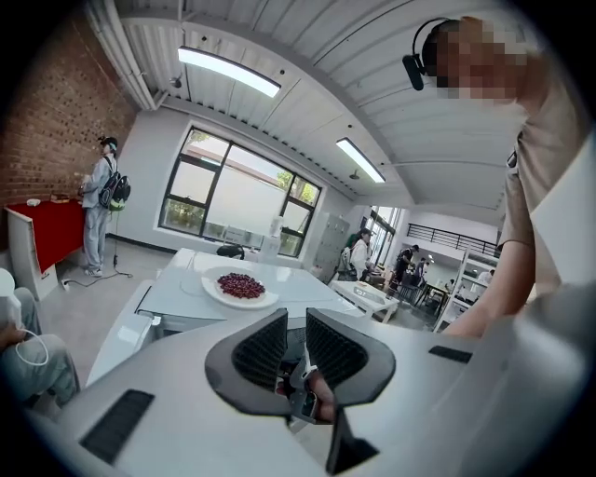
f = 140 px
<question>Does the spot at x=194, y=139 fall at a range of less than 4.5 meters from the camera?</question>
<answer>Yes</answer>
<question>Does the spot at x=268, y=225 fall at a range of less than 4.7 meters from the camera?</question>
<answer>Yes</answer>
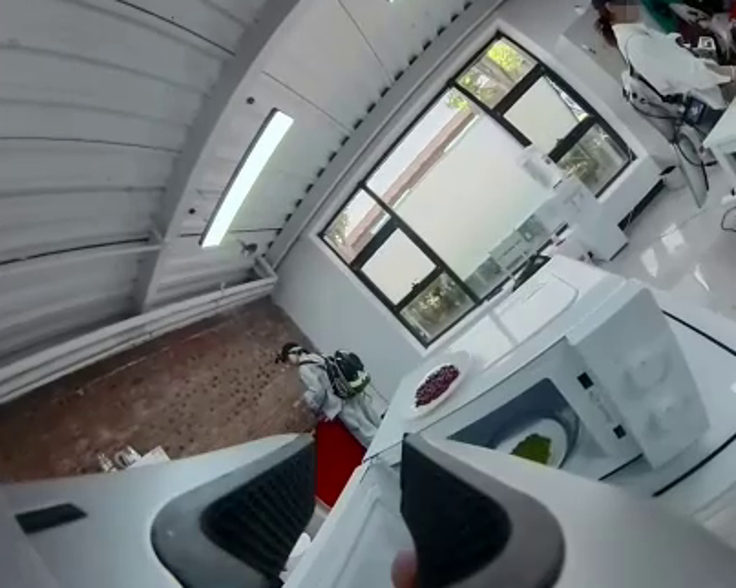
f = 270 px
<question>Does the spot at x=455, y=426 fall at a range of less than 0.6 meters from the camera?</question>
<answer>Yes</answer>
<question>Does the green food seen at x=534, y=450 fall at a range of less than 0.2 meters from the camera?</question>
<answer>No</answer>
